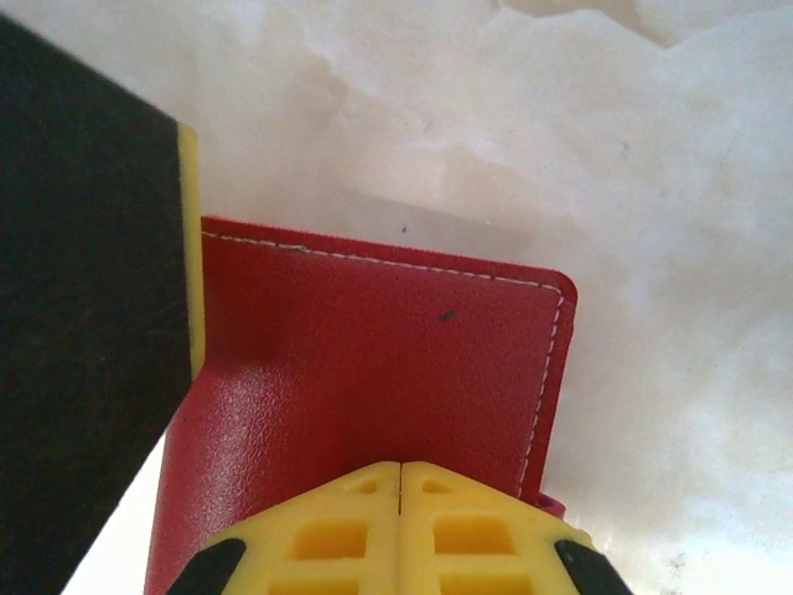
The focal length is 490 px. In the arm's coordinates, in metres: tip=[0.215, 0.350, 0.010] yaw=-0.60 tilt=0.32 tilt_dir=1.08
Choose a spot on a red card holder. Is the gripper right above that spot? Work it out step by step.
Red card holder: at (372, 372)
Where the gripper would land: (401, 456)
Offset right in the image ~ -0.006 m
Offset up in the image ~ 0.021 m
Image right, in the arm's axes = (cos(yaw), sin(yaw)) = (cos(-0.60), sin(-0.60)) = (0.825, -0.565)
Image up, in the arm's axes = (-sin(yaw), cos(yaw)) = (0.565, 0.825)
Move = offset right * image right + offset up * image up = -0.006 * (0.825, -0.565) + 0.021 * (0.565, 0.825) = (0.007, 0.021) m
New position = tip + move = (0.215, 0.350) + (0.007, 0.021) = (0.222, 0.371) m
Length of the move = sqrt(0.007**2 + 0.021**2) = 0.022 m
Lined up (within 0.02 m)? 0.022 >= 0.02, so no
